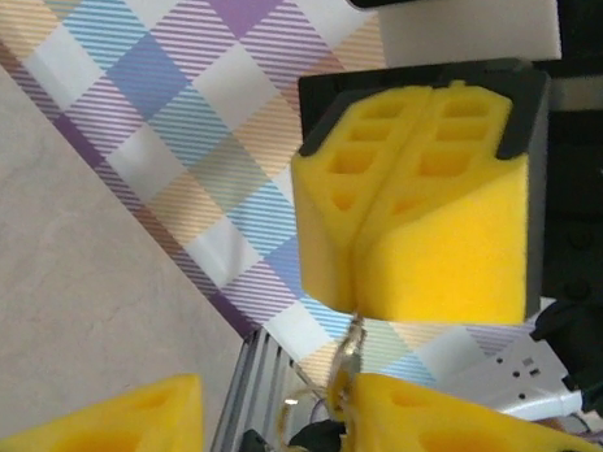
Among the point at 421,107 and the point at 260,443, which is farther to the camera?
the point at 260,443

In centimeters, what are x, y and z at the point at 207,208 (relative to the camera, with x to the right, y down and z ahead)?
(-14.1, -2.6, 75.6)

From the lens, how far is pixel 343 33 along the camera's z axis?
0.664m

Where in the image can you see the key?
(350, 352)

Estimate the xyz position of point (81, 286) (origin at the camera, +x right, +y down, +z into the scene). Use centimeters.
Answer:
(-22.9, 6.3, 51.8)

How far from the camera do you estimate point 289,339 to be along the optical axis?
2.699ft

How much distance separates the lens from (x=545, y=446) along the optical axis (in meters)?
0.067

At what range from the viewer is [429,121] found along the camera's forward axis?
114 millimetres

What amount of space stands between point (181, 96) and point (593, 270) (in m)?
0.641

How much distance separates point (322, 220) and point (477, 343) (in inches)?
30.20

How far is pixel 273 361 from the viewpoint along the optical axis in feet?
2.548

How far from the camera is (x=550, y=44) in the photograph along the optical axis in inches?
5.82

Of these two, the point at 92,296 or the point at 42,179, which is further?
the point at 42,179

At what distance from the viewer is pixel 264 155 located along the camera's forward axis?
0.725 meters

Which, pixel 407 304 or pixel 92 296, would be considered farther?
pixel 92 296

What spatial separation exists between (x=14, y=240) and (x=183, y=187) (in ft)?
0.975

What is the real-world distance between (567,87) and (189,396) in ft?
0.419

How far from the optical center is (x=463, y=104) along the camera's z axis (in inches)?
4.67
